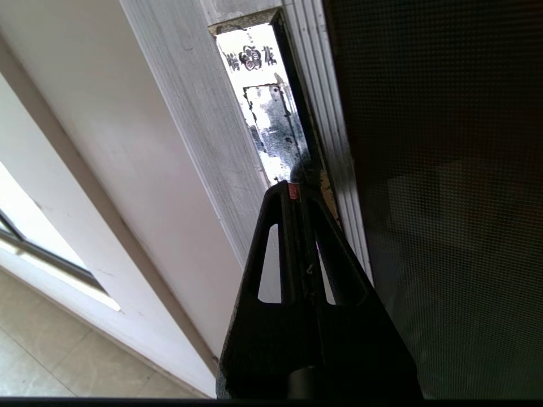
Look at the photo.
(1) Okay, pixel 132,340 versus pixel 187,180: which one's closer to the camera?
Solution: Pixel 187,180.
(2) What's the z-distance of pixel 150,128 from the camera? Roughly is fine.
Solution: 51 cm.
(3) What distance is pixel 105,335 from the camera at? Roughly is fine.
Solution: 194 cm.
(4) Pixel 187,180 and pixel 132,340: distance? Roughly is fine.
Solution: 134 cm.
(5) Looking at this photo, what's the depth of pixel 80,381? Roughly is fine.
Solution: 178 cm.
